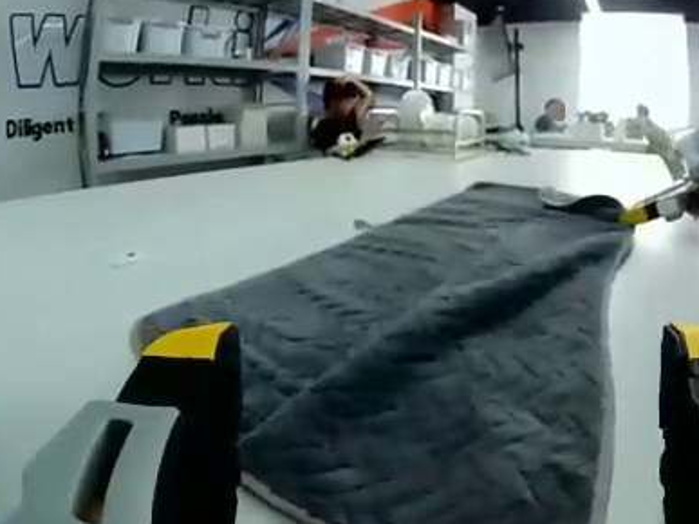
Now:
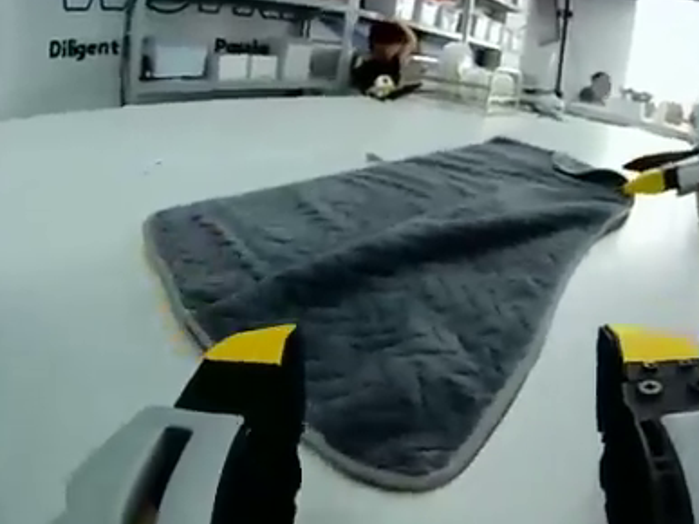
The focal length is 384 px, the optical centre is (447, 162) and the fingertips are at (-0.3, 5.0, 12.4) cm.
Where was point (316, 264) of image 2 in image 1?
[354, 364]
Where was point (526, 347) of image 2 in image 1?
[602, 403]
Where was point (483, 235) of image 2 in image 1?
[513, 295]
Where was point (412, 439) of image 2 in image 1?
out of view
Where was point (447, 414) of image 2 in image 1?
[562, 500]
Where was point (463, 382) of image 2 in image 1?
[562, 460]
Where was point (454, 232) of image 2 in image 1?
[485, 298]
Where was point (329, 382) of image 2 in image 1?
[423, 500]
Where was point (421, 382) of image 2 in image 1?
[525, 475]
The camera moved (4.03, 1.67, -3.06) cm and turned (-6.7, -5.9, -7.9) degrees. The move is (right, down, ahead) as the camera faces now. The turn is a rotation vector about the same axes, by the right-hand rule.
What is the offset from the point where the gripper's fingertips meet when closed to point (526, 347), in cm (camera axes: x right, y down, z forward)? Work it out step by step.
Same point in image 1: (602, 403)
Lens distortion: too large to triangulate
Estimated depth ≈ 20.8 cm
Right of the camera ≈ 4.7 cm
Down from the camera ≈ 11.1 cm
From the fingertips = (right, down, depth) - fingertips = (4.7, 11.1, 20.8) - (-0.3, 5.0, 12.4) = (5.0, 6.1, 8.4) cm
Would the fingertips close on that exact spot? no
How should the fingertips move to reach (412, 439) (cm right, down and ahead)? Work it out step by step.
Same point in image 1: out of view, so can't triangulate
Estimated depth ≈ 13.3 cm
Right of the camera ≈ -1.5 cm
Down from the camera ≈ 12.0 cm
From the fingertips = (right, down, depth) - fingertips = (-1.5, 12.0, 13.3) - (-0.3, 5.0, 12.4) = (-1.2, 7.0, 0.9) cm
Would the fingertips close on that exact spot? no
